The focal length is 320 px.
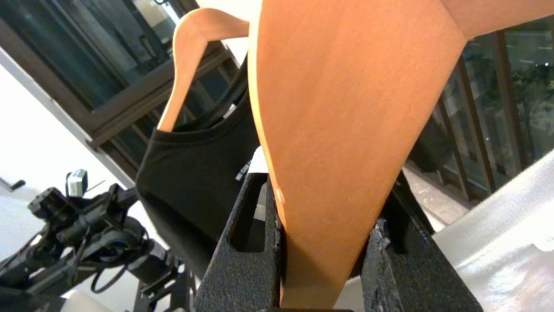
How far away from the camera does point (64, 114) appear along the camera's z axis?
1.458 m

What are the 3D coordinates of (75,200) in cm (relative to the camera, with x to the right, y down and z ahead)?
(-38.9, 8.6, 63.1)

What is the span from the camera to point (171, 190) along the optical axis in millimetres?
525

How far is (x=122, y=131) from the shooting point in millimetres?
1561

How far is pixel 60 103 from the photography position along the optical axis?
1.462m

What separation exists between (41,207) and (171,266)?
0.284 meters

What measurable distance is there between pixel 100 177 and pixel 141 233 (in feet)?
2.935

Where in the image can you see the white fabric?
(517, 235)

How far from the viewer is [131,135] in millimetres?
1575

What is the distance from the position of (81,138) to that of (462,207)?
1.590 meters

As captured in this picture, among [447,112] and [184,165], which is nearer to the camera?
[184,165]

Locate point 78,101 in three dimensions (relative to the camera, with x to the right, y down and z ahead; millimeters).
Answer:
(-895, -243, 1490)

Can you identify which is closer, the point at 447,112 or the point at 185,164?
the point at 185,164

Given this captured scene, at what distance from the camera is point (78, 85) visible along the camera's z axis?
1503 mm

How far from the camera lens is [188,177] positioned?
524 mm

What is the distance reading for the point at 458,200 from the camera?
44.26 inches

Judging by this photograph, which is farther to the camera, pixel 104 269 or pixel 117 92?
pixel 117 92

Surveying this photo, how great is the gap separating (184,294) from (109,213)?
8.84 inches
